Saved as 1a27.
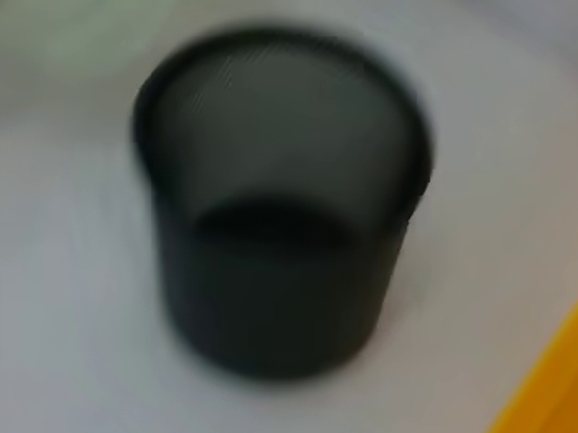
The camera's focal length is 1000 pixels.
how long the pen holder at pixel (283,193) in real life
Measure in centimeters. 11.5
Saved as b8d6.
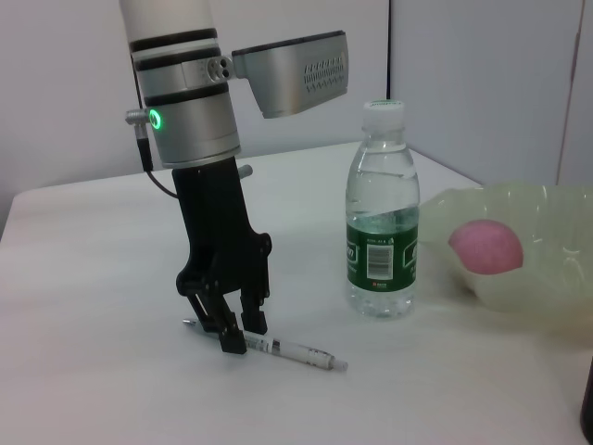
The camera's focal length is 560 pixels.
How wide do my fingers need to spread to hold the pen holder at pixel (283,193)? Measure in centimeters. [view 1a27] 7.9
